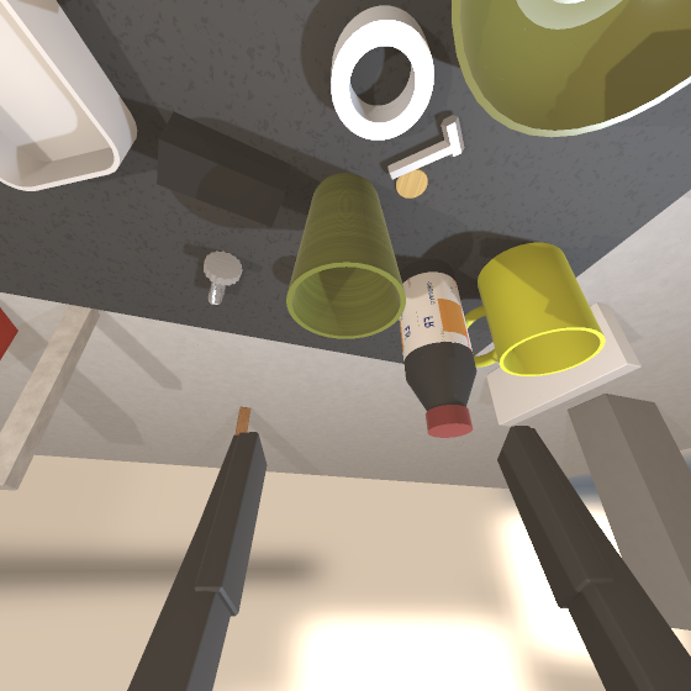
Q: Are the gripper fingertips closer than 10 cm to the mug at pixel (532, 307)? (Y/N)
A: N
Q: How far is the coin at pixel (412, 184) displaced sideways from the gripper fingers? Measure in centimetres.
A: For the coin at pixel (412, 184): 3.6 cm to the right.
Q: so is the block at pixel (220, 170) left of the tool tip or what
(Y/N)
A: Y
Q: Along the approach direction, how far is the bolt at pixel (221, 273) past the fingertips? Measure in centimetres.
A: The bolt at pixel (221, 273) is 18.6 cm ahead.
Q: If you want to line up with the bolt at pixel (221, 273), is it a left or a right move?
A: My answer: left.
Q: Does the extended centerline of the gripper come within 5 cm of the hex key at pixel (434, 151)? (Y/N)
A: N
